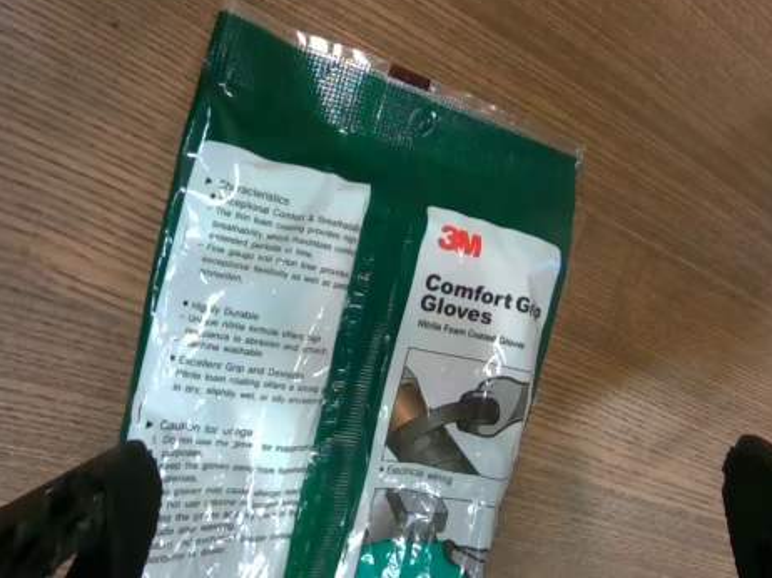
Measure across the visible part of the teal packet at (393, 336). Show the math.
Real size ≈ 13.1 cm
Endpoints: (151, 279), (538, 371)
Size in the image = √((538 - 151)² + (371 - 279)²) = 398 px
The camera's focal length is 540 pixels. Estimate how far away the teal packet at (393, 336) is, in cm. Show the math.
Depth = focal length × real size / size in the image = 540 × 13.1 / 398 = 17.8 cm
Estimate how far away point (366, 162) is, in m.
0.176
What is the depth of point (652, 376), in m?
0.246
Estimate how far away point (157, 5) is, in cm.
15.8
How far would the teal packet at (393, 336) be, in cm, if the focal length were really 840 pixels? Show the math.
Depth = focal length × real size / size in the image = 840 × 13.1 / 398 = 27.6 cm
